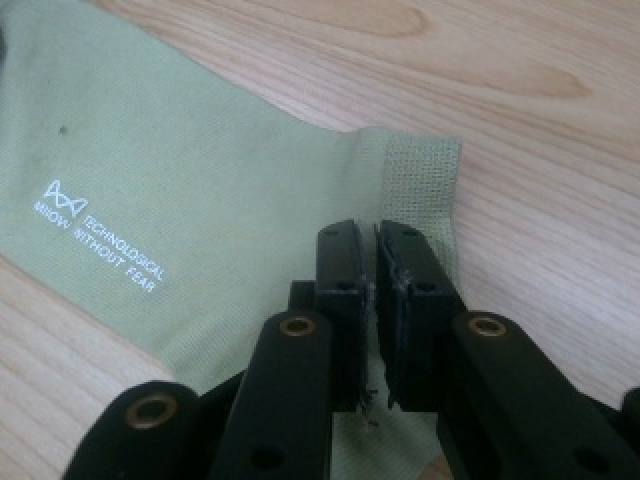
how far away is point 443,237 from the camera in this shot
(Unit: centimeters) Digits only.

10.3

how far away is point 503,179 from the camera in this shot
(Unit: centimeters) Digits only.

11.9

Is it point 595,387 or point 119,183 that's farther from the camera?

point 119,183

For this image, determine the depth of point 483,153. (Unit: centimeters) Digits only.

12.1

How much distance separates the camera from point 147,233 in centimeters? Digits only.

12.2

